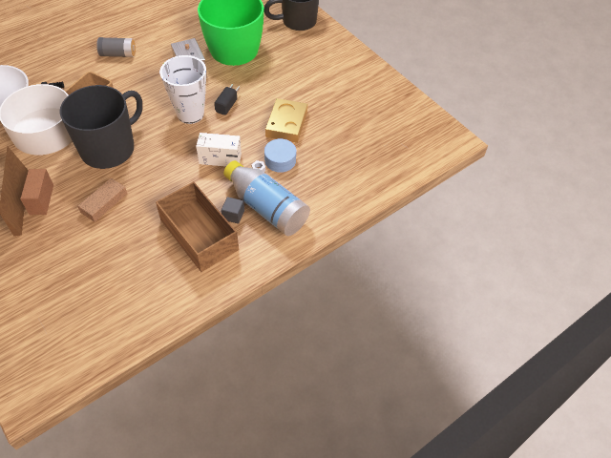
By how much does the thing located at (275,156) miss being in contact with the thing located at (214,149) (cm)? About 3.9cm.
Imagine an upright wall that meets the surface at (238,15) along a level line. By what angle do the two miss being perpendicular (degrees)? About 80°.
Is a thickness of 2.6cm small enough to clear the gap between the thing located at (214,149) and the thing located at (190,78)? Yes.
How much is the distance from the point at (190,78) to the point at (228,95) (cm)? About 6.8cm.
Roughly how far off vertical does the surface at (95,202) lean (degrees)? About 89°.
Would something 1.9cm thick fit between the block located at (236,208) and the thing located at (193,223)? No.
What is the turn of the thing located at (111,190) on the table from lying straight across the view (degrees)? About 54°.
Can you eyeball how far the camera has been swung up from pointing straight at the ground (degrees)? About 35°.
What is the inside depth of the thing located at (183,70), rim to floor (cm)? About 9.0cm.
